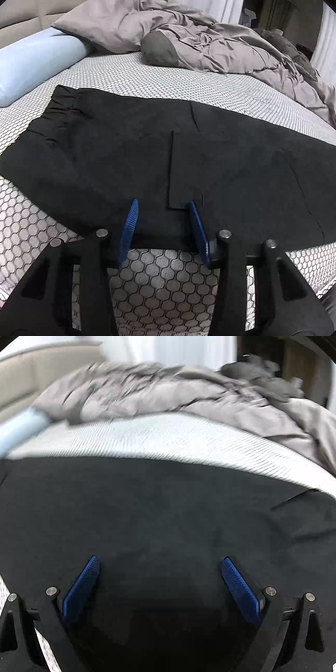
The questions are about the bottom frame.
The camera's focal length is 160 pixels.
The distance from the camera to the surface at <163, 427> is four hundred eighty-five millimetres.
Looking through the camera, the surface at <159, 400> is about five hundred sixty-five millimetres away.
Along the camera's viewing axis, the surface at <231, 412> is four hundred eighty-five millimetres out.
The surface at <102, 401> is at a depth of five hundred seventy-four millimetres.
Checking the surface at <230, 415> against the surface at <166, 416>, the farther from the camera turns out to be the surface at <166, 416>.
